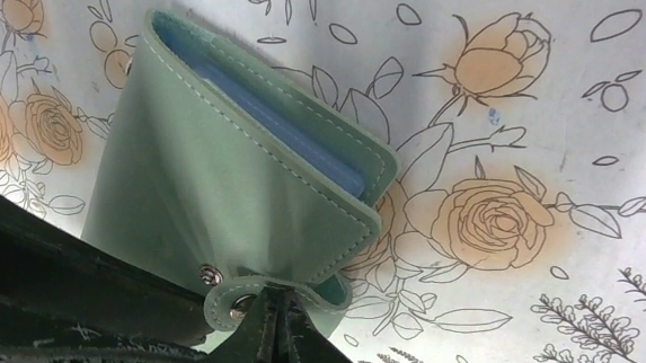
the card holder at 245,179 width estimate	7.9cm
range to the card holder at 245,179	12.6cm
